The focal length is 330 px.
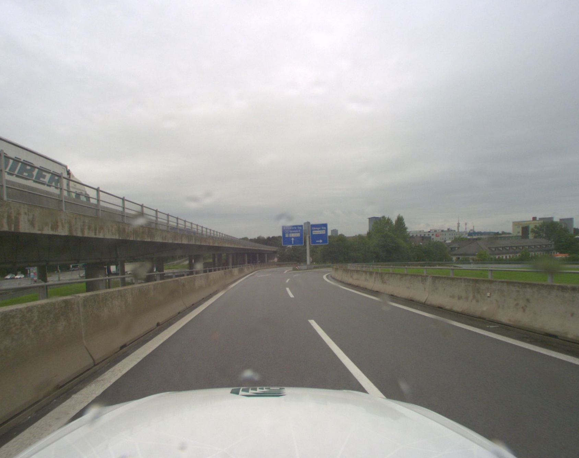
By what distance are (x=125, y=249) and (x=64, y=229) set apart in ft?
43.2

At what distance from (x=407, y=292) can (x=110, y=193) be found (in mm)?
12507

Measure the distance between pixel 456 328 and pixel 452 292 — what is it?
295 centimetres

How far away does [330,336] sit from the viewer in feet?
22.0

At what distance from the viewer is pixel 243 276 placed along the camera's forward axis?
36.6 meters

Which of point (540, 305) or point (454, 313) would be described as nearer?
point (540, 305)

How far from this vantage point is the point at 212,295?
52.3 feet

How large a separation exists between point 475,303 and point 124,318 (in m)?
8.88

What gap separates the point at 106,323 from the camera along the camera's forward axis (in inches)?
201

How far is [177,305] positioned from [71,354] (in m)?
5.41

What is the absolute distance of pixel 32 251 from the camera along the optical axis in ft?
40.3

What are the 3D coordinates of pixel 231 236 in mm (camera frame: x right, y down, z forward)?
(-9998, 1248, 55071)

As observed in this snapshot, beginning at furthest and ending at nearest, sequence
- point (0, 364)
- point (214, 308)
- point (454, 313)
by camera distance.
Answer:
point (214, 308) > point (454, 313) > point (0, 364)

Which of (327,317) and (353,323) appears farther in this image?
(327,317)

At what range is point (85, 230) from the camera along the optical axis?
10.3 metres

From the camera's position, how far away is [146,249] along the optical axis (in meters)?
25.2

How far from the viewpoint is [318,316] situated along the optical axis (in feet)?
31.0

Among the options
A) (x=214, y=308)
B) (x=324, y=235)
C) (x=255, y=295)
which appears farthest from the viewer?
(x=324, y=235)

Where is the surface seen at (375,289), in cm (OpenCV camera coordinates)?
(426, 306, 1715)

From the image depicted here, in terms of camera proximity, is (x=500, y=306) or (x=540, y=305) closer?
(x=540, y=305)

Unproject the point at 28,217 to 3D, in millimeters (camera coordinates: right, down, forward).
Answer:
(-6437, -309, 7593)

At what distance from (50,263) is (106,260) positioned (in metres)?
4.42

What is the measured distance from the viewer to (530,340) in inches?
273
